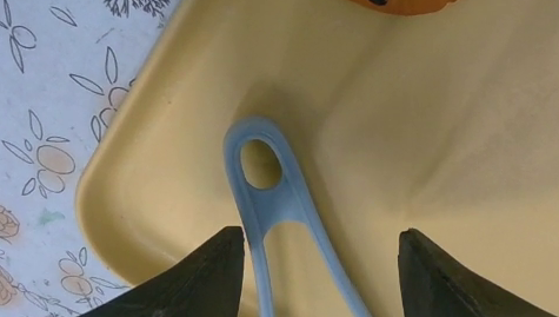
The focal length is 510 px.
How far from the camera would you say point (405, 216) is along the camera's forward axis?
15.7cm

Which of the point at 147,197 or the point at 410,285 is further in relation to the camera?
the point at 147,197

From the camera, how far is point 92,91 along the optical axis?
15.6 centimetres

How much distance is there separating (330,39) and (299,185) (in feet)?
0.148

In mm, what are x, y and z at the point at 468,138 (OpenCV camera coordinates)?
(53, -6, 138)

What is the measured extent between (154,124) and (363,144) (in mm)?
61

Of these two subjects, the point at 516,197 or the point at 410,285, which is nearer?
the point at 410,285

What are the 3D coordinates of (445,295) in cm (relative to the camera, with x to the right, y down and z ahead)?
(3.0, 2.5, 8.9)

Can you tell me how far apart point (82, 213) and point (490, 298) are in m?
0.127

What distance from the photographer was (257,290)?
183 millimetres

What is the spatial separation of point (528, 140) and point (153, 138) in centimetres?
10.9

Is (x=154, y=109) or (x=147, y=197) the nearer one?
(x=154, y=109)

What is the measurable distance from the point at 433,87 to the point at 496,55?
0.056 ft

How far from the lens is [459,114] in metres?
0.134

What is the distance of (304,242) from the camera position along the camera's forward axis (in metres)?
0.170

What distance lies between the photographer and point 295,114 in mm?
144

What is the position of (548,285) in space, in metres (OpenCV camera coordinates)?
(0.090, 0.042, 0.161)

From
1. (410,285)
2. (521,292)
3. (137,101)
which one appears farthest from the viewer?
(521,292)

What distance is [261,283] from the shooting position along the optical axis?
175mm

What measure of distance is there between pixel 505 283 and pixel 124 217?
131 millimetres

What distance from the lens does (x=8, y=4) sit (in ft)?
0.476

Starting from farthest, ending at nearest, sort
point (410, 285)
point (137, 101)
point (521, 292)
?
point (521, 292) → point (137, 101) → point (410, 285)

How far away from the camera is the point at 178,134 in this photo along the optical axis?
0.508 feet
